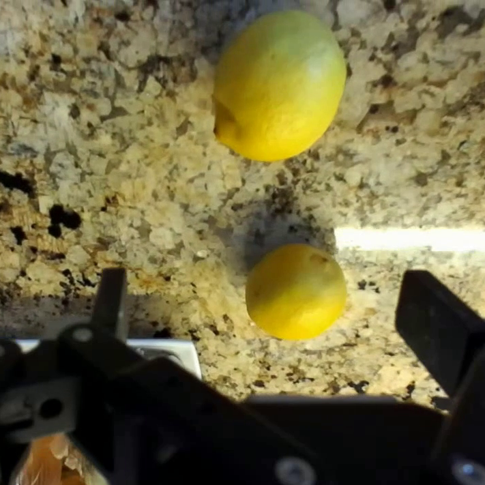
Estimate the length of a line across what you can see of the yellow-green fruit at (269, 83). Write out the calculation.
Physical size ≈ 5.9 cm
Endpoints: (217, 67), (338, 104)
Apparent size = √((338 - 217)² + (104 - 67)²) = 127 px
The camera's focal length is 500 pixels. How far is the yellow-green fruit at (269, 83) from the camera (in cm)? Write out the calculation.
Distance = focal length · physical size / apparent size = 500 · 5.9 / 127 = 23.2 cm
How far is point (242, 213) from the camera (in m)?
0.319
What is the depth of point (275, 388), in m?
0.396
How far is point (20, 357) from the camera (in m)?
0.109
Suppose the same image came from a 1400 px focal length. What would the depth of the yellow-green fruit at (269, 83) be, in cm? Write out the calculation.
Distance = focal length · physical size / apparent size = 1400 · 5.9 / 127 = 65.0 cm
